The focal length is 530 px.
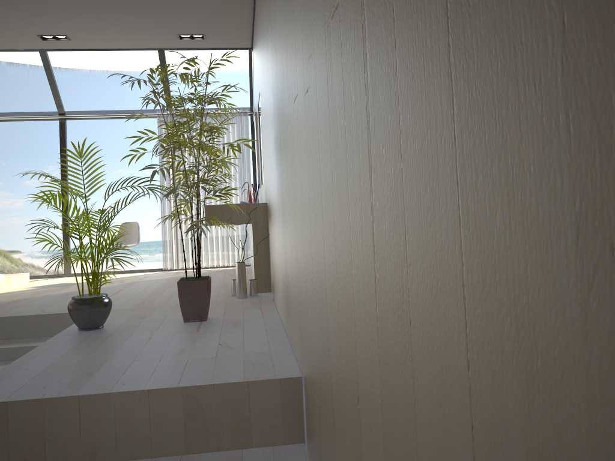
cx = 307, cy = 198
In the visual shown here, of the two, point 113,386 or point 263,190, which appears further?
point 263,190

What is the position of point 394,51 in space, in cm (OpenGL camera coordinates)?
(12, 20, -73)

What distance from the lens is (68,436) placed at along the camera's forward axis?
202 centimetres

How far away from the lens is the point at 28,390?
2.12 m

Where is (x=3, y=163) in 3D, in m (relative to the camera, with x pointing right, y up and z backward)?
(-8.74, 1.01, -15.27)

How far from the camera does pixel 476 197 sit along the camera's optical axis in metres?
0.50

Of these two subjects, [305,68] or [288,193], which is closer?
[305,68]

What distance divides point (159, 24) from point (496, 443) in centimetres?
585

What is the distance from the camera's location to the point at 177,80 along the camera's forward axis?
17271 mm

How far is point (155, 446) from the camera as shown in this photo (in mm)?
2058

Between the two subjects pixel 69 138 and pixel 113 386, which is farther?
pixel 69 138

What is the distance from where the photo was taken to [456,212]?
54cm

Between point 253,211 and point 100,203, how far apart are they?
13378 millimetres

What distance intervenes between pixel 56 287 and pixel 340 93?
5456 millimetres

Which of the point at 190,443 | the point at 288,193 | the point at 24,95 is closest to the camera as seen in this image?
the point at 190,443

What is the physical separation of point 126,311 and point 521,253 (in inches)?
154

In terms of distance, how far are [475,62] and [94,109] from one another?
17.7 metres

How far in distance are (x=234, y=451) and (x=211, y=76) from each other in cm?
1632

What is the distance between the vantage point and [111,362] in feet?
8.16

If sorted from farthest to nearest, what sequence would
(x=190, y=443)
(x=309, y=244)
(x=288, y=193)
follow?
1. (x=288, y=193)
2. (x=190, y=443)
3. (x=309, y=244)

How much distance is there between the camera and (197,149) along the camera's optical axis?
3.60 metres

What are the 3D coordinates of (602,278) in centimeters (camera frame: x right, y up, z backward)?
(18, -5, -33)

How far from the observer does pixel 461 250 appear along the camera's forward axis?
54 centimetres
